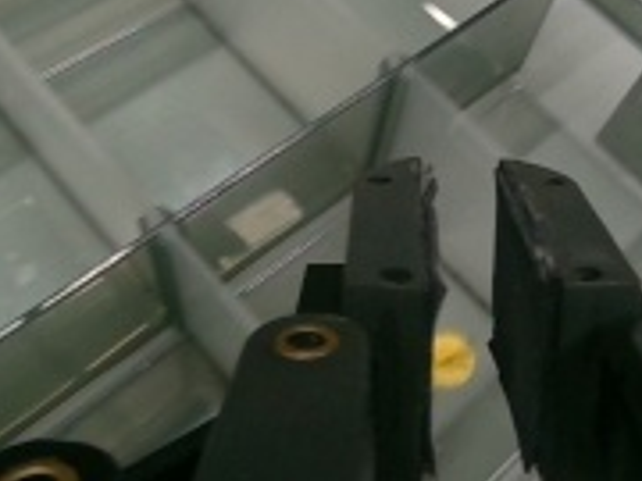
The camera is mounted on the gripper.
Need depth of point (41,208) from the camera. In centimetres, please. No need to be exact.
16 centimetres

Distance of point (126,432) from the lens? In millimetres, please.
140 millimetres

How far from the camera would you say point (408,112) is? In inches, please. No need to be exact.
5 inches

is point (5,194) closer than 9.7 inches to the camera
yes

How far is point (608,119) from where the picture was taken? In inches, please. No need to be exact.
6 inches

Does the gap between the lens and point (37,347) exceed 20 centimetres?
no

